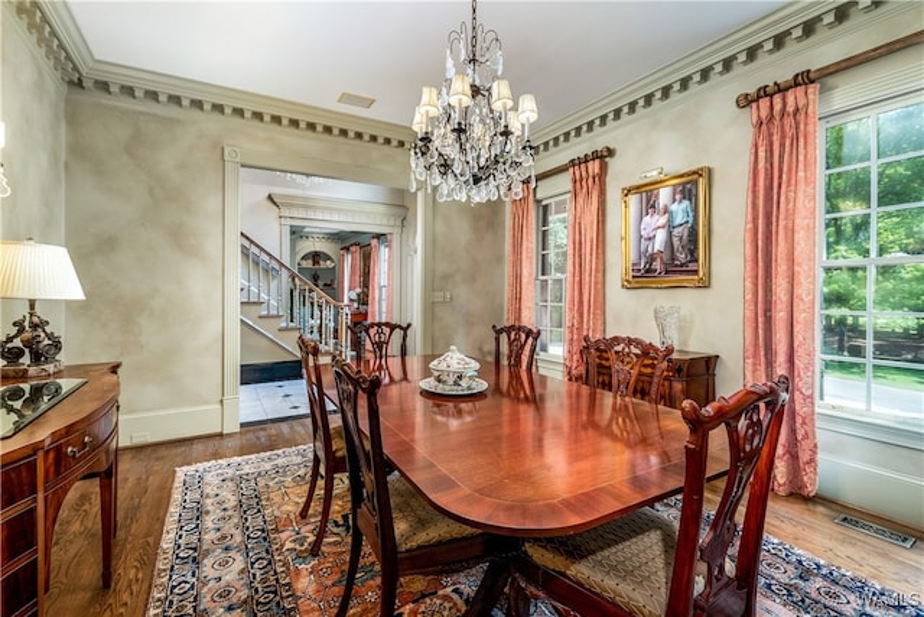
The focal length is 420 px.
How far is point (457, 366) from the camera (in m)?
2.127
